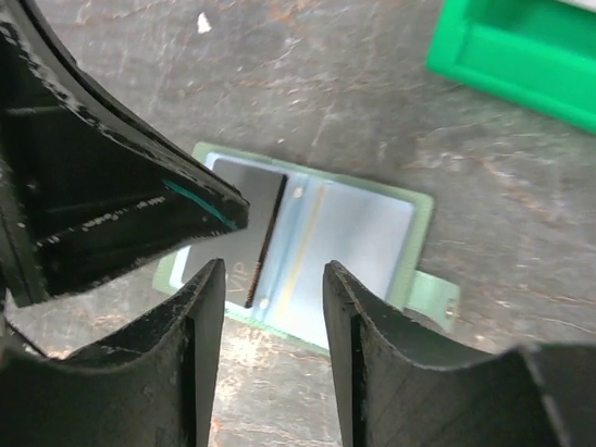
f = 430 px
The surface at x=473, y=223: less than 100 millimetres from camera?
=> nope
camera to the surface at x=119, y=56 distance pls
=> 327 millimetres
If you measured straight from the surface at x=119, y=56 to the surface at x=475, y=163 with a ruler, what would you get?
=> 274 millimetres
What depth does the camera see the surface at x=451, y=191 at?
=> 243 millimetres
What is the depth value of the surface at x=198, y=297?
=> 106 millimetres
